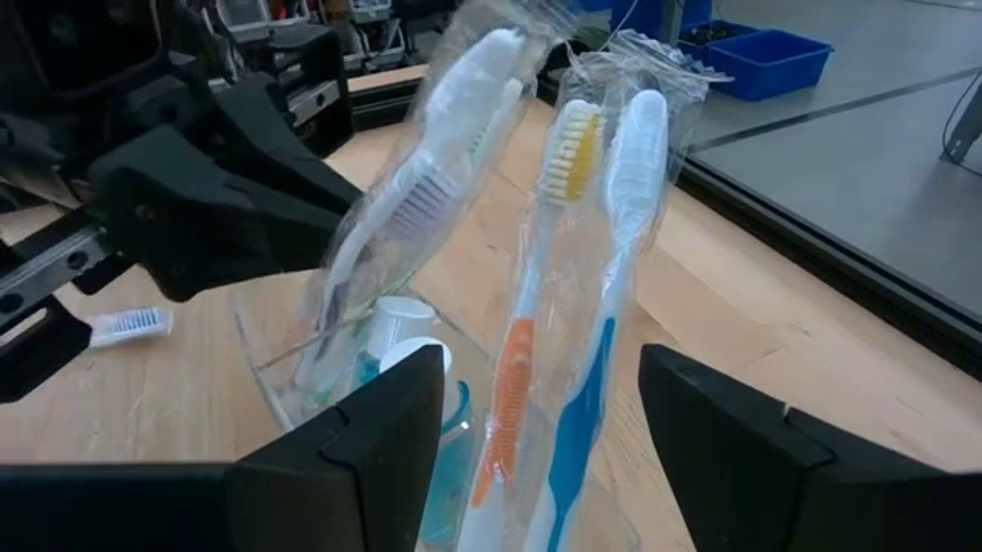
What forward distance along the tool axis separates the fingertips from the orange toothbrush at (514, 382)?
Options: 3.4 centimeters | 10.9 centimeters | 6.1 centimeters
Answer: 3.4 centimeters
sideways offset the orange toothbrush at (514, 382) vs gripper
Measure in cm.
Answer: left 0.4 centimeters
The gripper needs to line up with the blue toothbrush at (616, 200); what side-to-side move does that take? Measure in cm.
Answer: right 1.9 centimeters
As seen by the hand camera, should the hand move up or down to line up on the orange toothbrush at (514, 382)?
Options: up | down
Answer: down
wrist cam: the blue toothbrush at (616, 200) above or below the jaws' center line, how far
Options: down 3.1 centimeters | up 3.1 centimeters
Answer: up 3.1 centimeters
